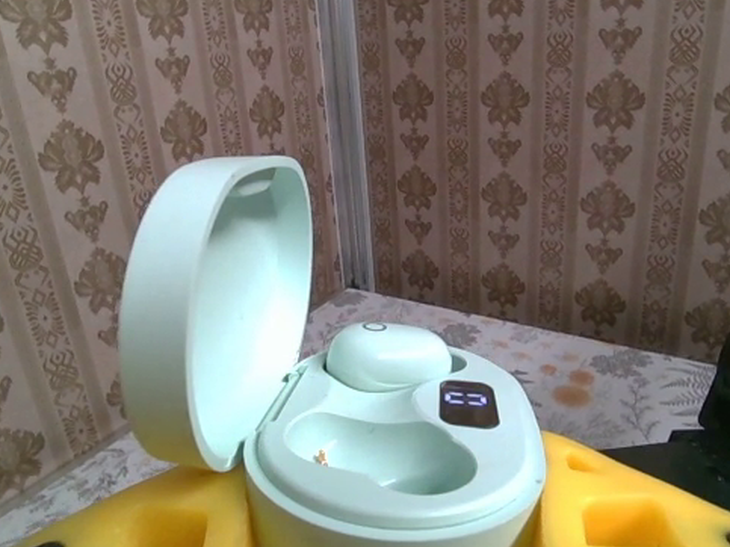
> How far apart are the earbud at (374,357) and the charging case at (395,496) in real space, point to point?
About 3.0 cm.
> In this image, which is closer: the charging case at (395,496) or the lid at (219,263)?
The charging case.
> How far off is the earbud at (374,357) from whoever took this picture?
About 9.2 cm.
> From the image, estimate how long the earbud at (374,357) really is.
About 2.0 cm.
